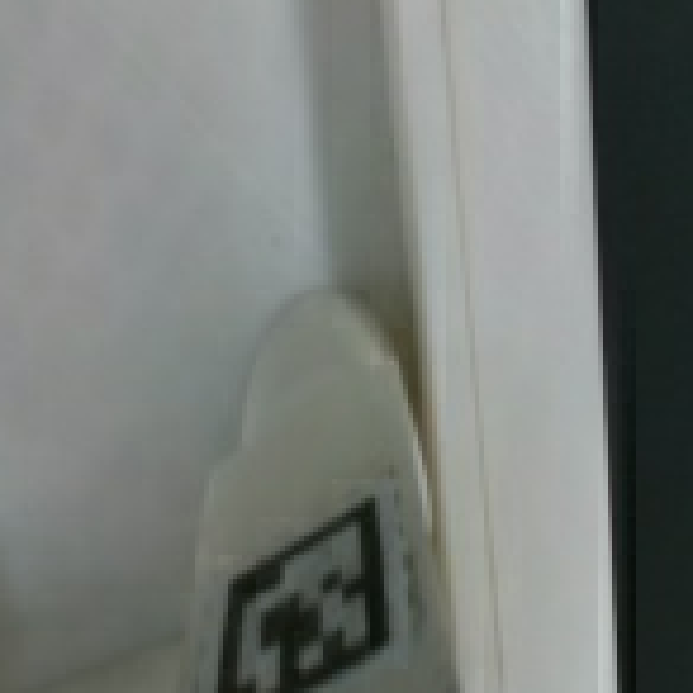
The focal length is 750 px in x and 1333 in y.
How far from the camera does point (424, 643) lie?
0.078 meters

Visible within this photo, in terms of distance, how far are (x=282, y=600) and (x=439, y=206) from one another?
0.047 metres

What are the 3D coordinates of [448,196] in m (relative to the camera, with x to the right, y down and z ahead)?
(0.016, -0.013, 0.119)

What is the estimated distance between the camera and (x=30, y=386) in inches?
5.78

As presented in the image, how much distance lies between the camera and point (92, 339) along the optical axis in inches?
5.75

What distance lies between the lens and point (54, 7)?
13.5 centimetres

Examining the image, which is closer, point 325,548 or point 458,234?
point 325,548

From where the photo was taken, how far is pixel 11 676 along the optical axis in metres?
0.158

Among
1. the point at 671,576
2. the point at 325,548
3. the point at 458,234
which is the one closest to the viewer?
the point at 325,548

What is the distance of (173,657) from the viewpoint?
0.155 meters

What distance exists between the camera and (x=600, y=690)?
13.7 cm

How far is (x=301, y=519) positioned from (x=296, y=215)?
5.2 centimetres

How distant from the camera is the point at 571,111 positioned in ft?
0.383

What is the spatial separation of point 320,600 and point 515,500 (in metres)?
0.052

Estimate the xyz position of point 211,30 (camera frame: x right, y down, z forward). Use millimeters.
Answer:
(-25, -32, 137)

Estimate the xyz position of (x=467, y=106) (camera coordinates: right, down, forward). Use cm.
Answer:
(1.9, -2.1, 11.6)

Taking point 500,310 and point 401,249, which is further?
point 401,249

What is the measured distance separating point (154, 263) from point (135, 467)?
25mm

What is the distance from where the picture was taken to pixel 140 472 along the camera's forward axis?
0.498 feet

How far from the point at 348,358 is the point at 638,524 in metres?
0.076

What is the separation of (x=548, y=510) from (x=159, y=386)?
0.248ft

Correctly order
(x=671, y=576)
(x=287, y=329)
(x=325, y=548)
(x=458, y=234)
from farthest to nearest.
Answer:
1. (x=671, y=576)
2. (x=287, y=329)
3. (x=458, y=234)
4. (x=325, y=548)

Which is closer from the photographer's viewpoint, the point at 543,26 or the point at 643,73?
the point at 543,26
